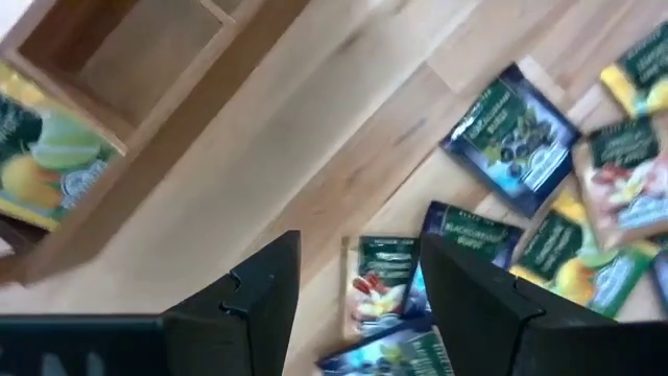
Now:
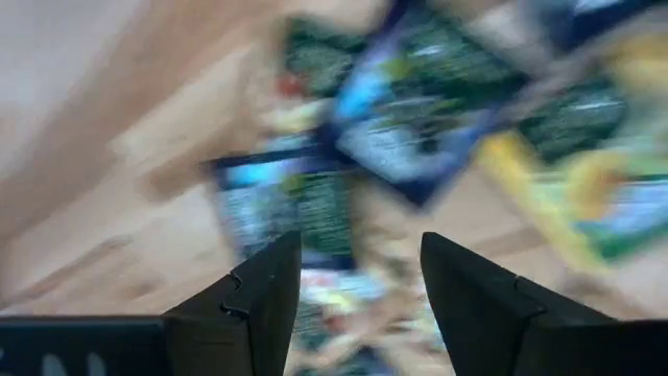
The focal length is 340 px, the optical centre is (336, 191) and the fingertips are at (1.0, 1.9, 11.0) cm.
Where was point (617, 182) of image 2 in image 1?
[590, 274]
